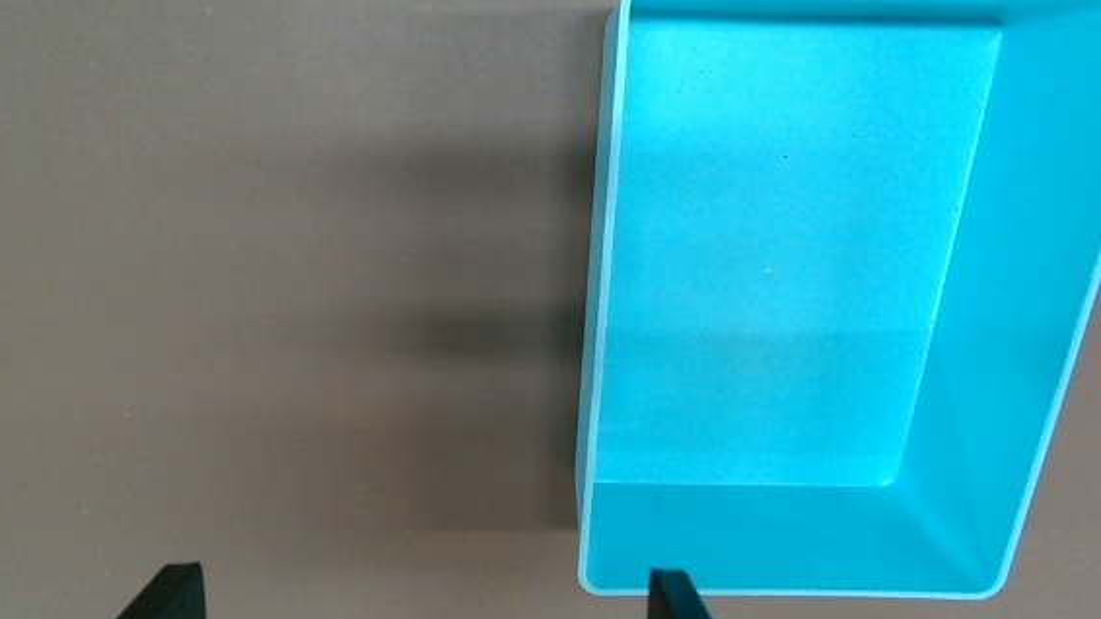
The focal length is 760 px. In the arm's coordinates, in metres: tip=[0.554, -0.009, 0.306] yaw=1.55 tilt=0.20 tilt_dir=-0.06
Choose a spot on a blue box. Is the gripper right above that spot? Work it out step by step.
Blue box: pixel (849, 228)
Where the gripper would land: (463, 257)
Gap right in the picture ≈ 0.232 m
Gap up in the picture ≈ 0.015 m
Picture right, in the arm's axes = (cos(yaw), sin(yaw)) = (cos(1.55), sin(1.55)) = (0.021, 1.000)
Picture up, in the arm's axes = (-sin(yaw), cos(yaw)) = (-1.000, 0.021)
Move = gap right · picture right + gap up · picture up = 0.232 · (0.021, 1.000) + 0.015 · (-1.000, 0.021) = (-0.010, 0.232) m
Goal = tip + move = (0.554, -0.009) + (-0.010, 0.232) = (0.544, 0.223) m
Distance to move = √((-0.010)² + 0.232²) = 0.232 m
Lined up (within 0.02 m)? 0.232 ≥ 0.02, so no
